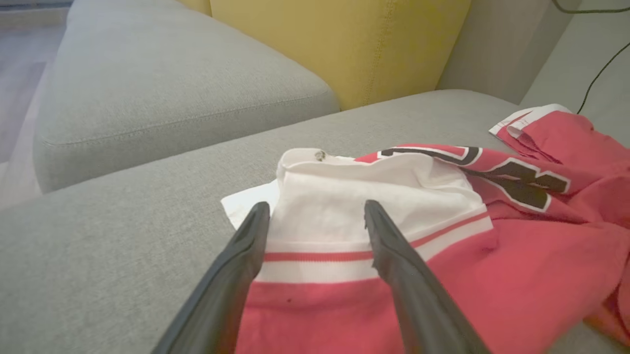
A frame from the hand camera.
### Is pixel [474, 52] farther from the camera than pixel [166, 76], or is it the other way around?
Pixel [474, 52].

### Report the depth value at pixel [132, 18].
76.5 centimeters.

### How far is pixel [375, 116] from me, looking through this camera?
34.4 centimeters.

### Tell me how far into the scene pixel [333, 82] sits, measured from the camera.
58.3 centimeters.

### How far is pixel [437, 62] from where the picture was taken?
57.9 centimeters.

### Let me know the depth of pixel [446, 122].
34.9 centimeters.

